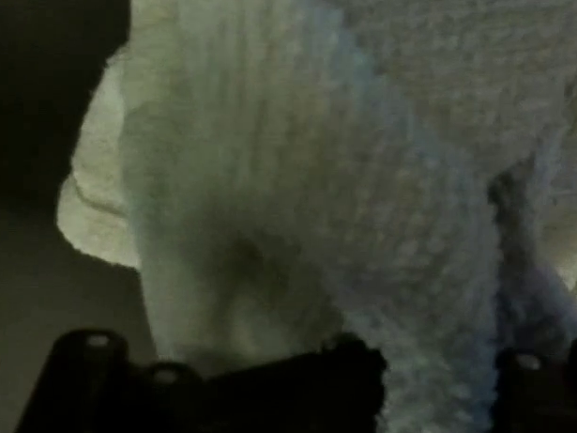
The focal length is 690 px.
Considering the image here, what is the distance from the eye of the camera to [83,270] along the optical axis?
0.195 m

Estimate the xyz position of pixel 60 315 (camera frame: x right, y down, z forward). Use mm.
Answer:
(-68, 29, 199)

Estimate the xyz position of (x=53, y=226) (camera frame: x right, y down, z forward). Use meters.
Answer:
(-0.067, 0.003, 0.190)

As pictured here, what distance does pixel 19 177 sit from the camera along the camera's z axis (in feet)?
0.605

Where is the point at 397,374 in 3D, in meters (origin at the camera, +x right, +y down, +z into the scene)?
(0.020, 0.030, 0.131)

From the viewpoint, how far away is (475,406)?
128 mm

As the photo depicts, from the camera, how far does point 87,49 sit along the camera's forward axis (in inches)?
6.94

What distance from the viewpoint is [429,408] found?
0.425 ft

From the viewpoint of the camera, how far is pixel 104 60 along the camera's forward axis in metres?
0.178

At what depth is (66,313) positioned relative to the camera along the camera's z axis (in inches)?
7.83

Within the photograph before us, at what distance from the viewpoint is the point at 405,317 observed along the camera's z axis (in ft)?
0.420

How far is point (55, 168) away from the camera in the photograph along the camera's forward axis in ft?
0.607
